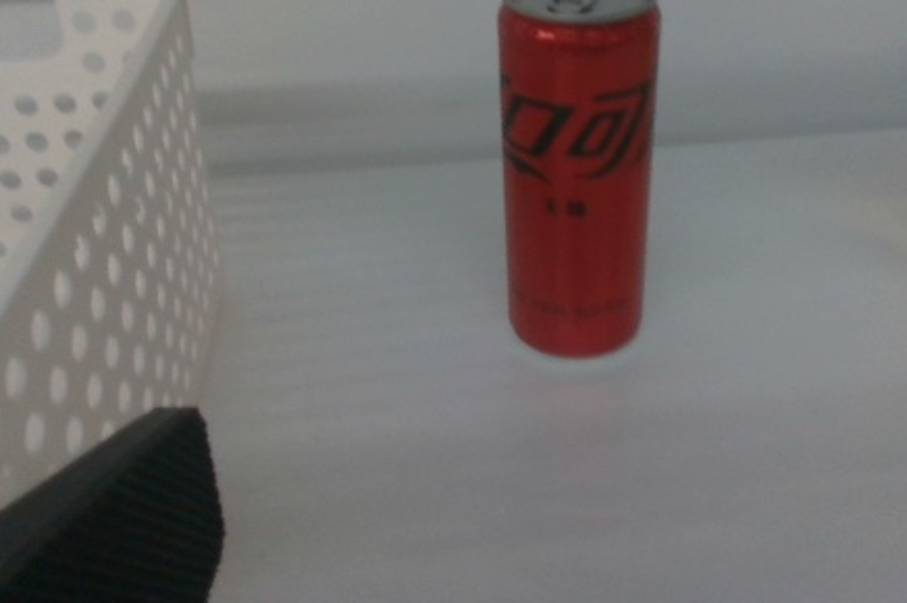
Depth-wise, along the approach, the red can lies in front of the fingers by 0.209m.
